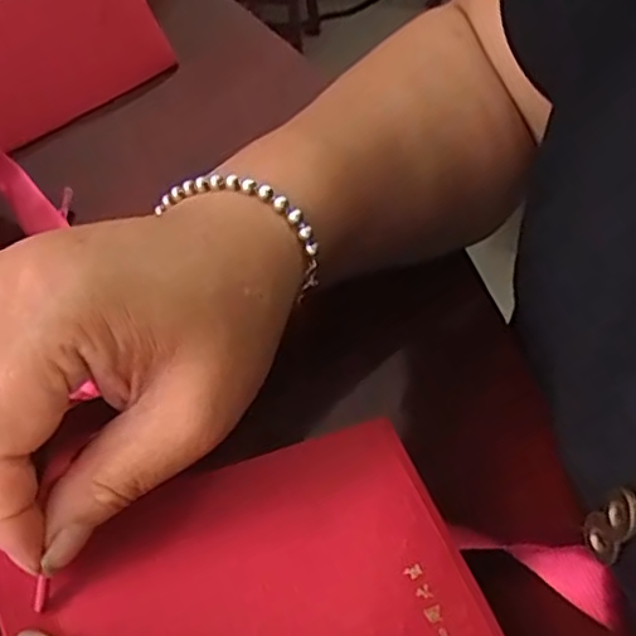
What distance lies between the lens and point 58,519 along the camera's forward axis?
18.4 cm

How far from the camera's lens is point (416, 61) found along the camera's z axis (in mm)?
323

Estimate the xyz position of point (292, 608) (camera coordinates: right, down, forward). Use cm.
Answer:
(-0.8, 8.3, 20.0)

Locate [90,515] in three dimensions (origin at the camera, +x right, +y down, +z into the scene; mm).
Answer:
(-62, 54, 186)

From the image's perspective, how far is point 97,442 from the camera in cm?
18.7

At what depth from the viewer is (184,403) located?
18.4 cm

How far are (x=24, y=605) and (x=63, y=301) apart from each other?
8.7cm

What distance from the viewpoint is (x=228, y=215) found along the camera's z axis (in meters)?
0.211

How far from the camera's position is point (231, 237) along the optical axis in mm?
205

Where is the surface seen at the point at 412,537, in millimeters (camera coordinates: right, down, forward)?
(28, 69, 227)

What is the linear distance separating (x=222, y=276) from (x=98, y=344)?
39 millimetres

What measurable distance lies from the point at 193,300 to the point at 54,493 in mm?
64

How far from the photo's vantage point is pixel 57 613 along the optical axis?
0.187m

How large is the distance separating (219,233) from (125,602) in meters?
0.107

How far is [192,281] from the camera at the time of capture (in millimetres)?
187

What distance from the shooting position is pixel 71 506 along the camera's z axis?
0.603ft
